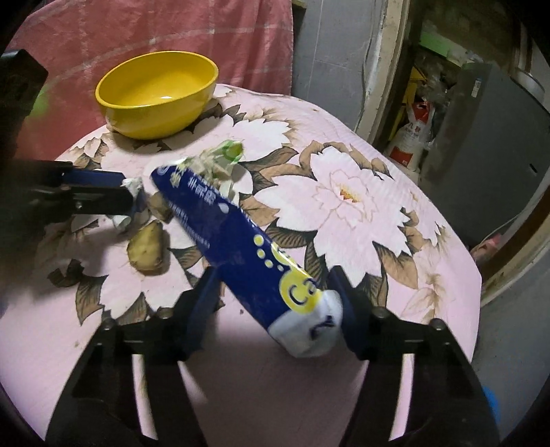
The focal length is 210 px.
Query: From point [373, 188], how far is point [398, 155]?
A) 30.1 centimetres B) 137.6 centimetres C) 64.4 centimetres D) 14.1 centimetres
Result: B)
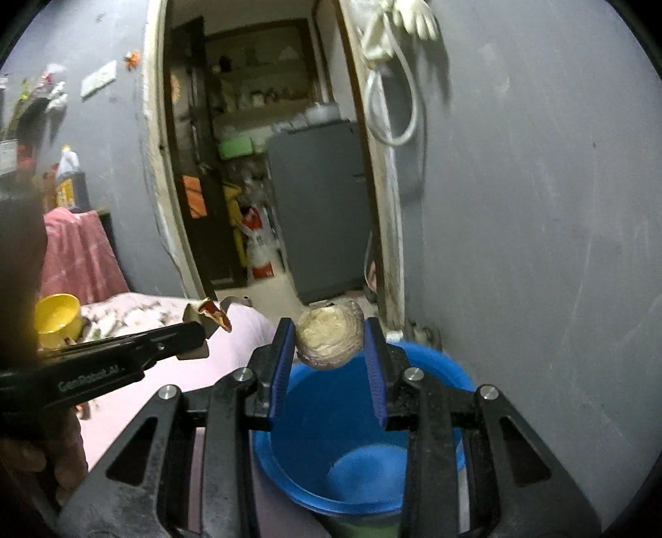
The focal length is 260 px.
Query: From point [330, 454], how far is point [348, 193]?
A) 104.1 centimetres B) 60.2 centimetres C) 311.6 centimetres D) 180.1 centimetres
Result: A)
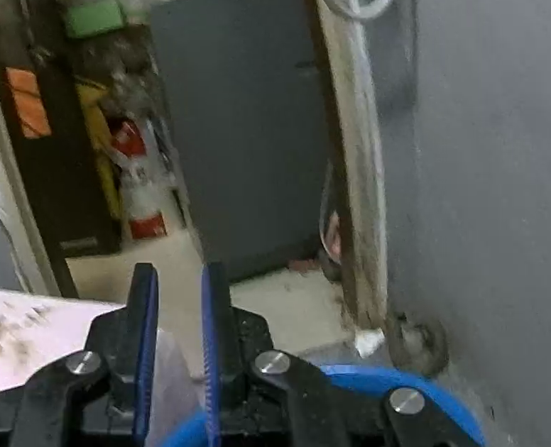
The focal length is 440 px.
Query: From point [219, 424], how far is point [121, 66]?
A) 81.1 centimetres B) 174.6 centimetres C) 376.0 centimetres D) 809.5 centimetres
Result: B)
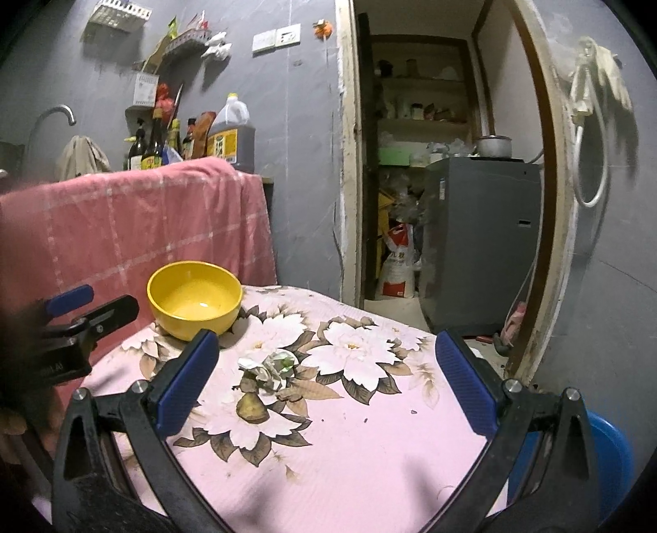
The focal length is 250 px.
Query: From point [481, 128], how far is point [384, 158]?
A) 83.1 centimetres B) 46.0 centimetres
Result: A)
